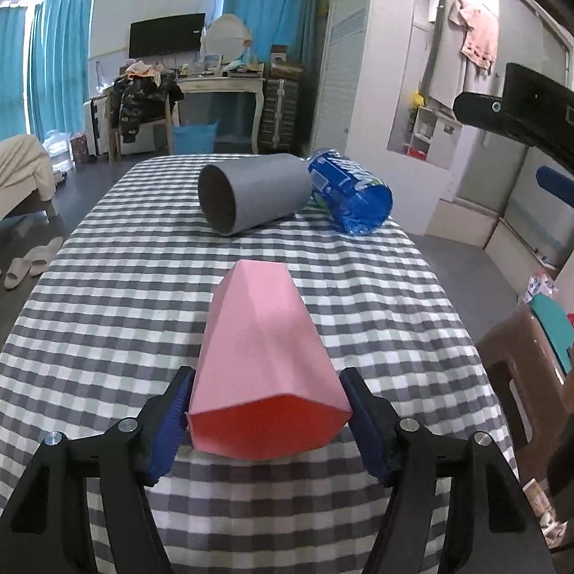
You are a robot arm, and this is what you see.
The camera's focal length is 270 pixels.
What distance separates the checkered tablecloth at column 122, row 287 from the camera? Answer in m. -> The checkered tablecloth at column 122, row 287 sits 0.197 meters from the camera.
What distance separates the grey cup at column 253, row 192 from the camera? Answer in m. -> The grey cup at column 253, row 192 sits 0.221 meters from the camera.
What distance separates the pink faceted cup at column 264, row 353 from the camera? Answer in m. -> The pink faceted cup at column 264, row 353 sits 0.098 meters from the camera.
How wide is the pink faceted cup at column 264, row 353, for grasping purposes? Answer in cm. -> The estimated width of the pink faceted cup at column 264, row 353 is 5.4 centimeters.
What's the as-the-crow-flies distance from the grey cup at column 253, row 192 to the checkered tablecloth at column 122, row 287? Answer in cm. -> The straight-line distance between the grey cup at column 253, row 192 and the checkered tablecloth at column 122, row 287 is 13.5 centimeters.
